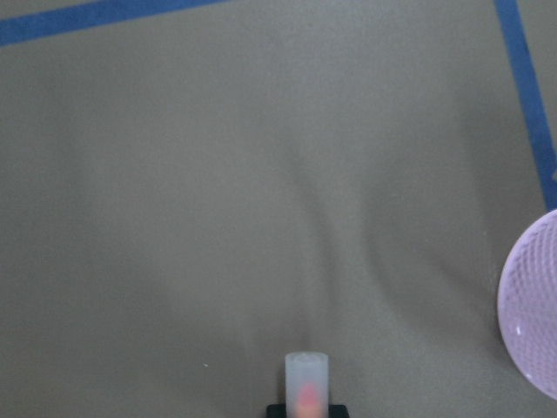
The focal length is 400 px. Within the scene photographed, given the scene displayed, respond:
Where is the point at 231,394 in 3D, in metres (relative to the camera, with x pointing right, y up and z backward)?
(-0.018, -0.073, -0.160)

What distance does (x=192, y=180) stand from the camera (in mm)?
163

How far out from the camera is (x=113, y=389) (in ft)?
0.518

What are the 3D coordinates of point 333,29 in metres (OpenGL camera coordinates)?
(0.023, 0.077, -0.170)

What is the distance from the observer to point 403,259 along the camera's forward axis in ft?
0.549

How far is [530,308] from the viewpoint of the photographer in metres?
0.167

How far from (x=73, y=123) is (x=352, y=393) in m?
0.156

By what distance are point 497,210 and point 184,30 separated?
150 mm

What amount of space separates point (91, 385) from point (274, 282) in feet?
0.268

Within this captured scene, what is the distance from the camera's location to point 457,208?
17.0 cm

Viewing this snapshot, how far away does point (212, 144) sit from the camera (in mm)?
164

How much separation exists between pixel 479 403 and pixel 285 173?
125 millimetres

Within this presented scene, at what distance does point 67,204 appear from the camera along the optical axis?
16.0 centimetres

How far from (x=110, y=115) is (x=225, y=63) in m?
0.051

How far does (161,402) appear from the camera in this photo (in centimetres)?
15.9

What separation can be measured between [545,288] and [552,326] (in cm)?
1.6

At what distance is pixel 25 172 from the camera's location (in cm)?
15.9

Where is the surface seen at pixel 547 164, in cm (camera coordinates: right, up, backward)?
(11.6, 2.0, -17.3)
